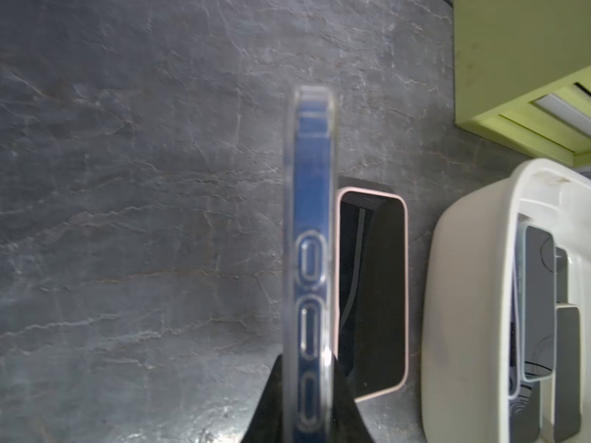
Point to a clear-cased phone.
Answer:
[310,215]

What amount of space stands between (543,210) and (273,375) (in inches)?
13.60

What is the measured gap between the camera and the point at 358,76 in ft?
0.718

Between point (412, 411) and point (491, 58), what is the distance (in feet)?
1.064

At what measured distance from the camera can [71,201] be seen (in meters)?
0.134

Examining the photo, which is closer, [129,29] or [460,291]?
[129,29]

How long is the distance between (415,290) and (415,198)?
0.269ft

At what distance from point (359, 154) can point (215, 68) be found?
0.125 metres

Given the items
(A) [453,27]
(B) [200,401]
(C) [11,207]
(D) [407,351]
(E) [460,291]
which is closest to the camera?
(C) [11,207]

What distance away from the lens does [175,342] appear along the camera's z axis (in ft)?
0.485

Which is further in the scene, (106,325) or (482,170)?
(482,170)

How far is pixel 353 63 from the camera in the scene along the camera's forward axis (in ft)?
0.714

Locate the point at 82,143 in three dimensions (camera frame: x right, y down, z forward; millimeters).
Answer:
(-115, -39, 138)

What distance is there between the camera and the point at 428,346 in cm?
20.7

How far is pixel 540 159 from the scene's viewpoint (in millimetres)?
181

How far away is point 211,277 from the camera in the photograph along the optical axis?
0.517 feet

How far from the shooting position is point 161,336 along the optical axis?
145 millimetres

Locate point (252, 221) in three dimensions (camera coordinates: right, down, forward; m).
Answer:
(-0.029, 0.000, 0.171)
